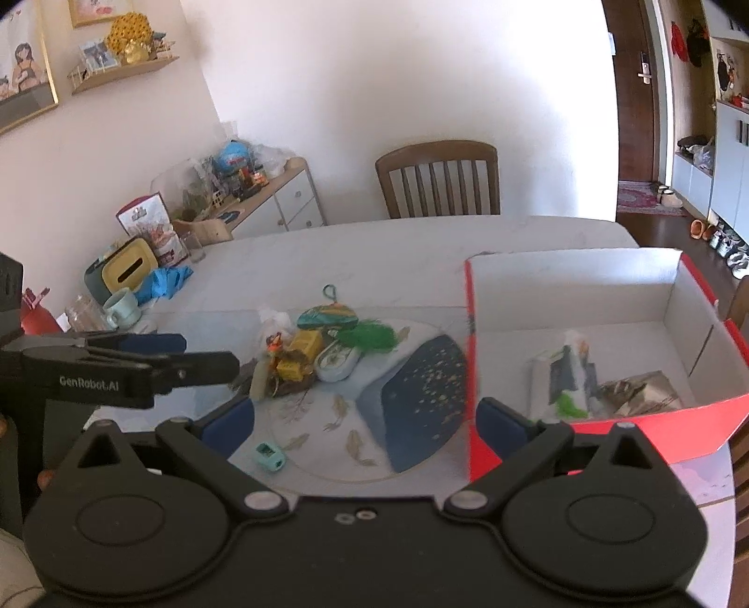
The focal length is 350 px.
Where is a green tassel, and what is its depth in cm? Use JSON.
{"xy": [370, 336], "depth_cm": 45.1}
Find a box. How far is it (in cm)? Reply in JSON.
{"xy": [643, 307], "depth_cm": 33.5}
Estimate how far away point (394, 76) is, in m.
1.05
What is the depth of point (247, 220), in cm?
102.0
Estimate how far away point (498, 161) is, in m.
1.07
